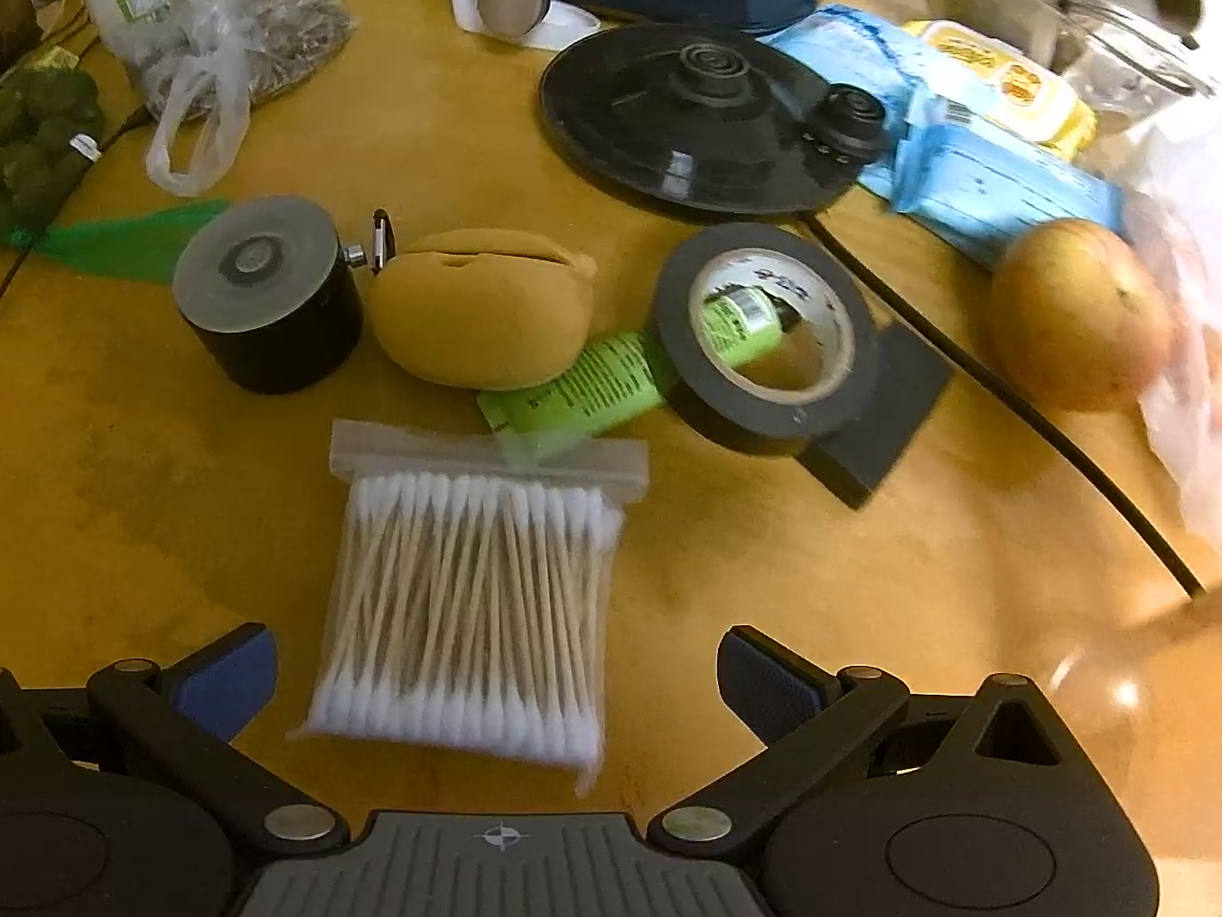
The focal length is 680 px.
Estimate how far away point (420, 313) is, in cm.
18.3
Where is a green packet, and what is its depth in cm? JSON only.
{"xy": [609, 385], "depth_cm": 20.1}
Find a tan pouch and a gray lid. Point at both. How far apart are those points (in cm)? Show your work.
Tan pouch: at (469, 307), depth ~ 17.8 cm
Gray lid: at (258, 262), depth ~ 18.3 cm
Offset across the image ~ 6.5 cm
Depth offset = 18.3 - 17.8 = 0.5 cm
Total distance = sqrt(offset across the image**2 + depth offset**2) = sqrt(6.5**2 + 0.5**2) = 6.5 cm
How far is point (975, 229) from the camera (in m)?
0.219
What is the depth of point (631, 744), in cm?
17.2
